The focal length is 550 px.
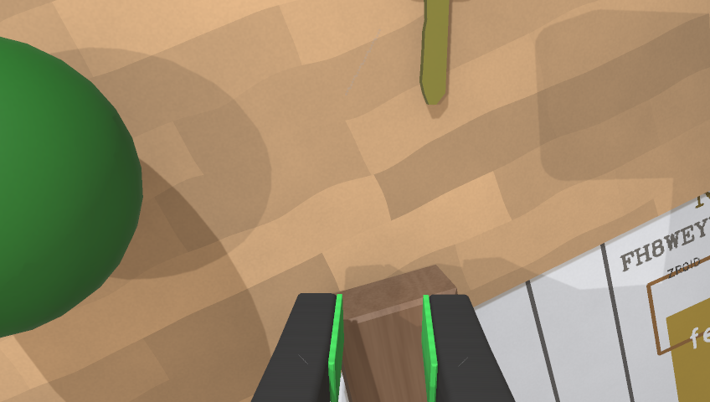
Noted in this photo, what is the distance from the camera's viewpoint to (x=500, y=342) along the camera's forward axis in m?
0.180

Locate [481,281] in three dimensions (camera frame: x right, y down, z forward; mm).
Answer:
(39, 25, 170)

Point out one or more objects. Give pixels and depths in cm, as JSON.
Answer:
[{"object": "block", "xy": [388, 336], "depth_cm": 14.7}]

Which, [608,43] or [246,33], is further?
[608,43]

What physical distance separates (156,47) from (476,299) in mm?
115

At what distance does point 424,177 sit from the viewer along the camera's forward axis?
0.511ft

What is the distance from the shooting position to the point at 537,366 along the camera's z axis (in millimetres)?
186

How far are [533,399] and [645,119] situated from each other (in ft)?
0.324

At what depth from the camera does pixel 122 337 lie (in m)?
0.150

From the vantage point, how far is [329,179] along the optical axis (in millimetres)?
150

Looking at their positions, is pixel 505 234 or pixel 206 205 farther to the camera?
pixel 505 234

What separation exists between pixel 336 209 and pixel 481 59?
57 millimetres

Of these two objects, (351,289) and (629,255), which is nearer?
(351,289)

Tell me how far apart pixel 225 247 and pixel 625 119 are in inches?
4.80

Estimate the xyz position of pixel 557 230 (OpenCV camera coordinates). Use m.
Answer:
(0.062, 0.009, 0.171)

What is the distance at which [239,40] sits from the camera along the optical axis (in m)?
0.134

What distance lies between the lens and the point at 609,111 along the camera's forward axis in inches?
6.41

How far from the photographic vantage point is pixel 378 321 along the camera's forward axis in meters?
0.145
